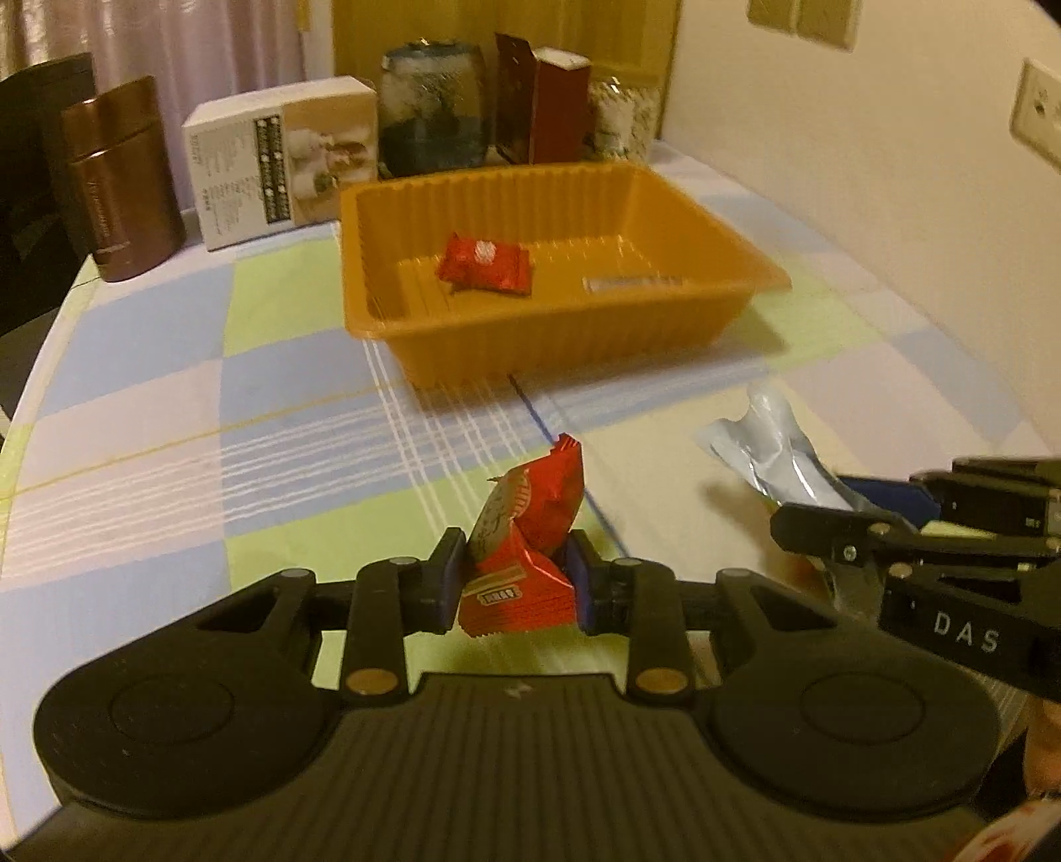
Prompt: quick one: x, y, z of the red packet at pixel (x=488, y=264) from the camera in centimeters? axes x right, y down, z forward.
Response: (-2.1, -11.2, 34.5)

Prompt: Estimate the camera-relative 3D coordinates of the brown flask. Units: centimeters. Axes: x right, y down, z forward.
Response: (-37.2, -19.0, 33.0)

